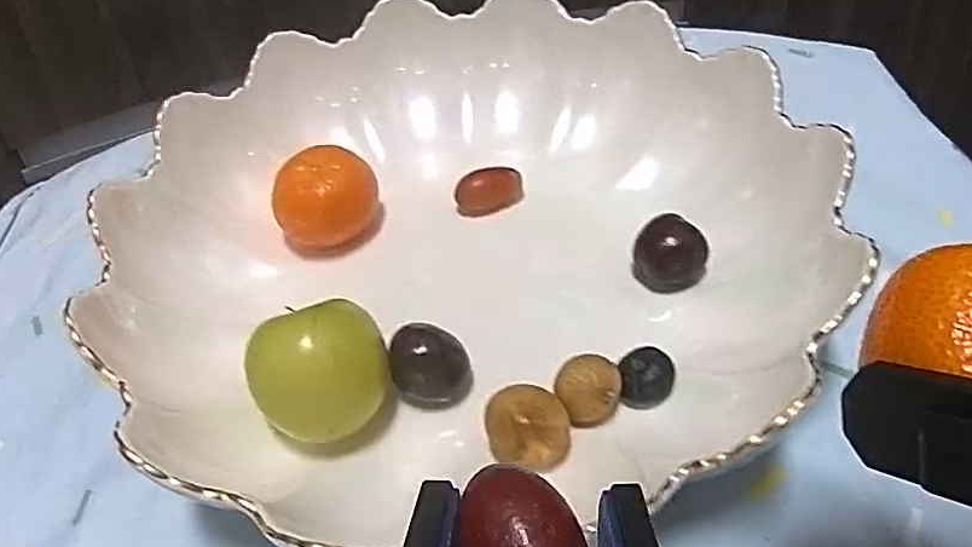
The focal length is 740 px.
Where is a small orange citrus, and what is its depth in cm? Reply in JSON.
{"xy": [324, 194], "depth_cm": 29.2}
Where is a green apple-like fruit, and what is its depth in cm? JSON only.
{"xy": [316, 369], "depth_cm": 22.3}
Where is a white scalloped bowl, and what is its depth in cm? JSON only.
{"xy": [805, 173], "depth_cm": 26.3}
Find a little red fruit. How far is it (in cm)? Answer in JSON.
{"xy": [487, 188], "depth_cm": 31.7}
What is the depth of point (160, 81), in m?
0.506
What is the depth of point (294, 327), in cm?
22.5
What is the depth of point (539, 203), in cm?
32.7
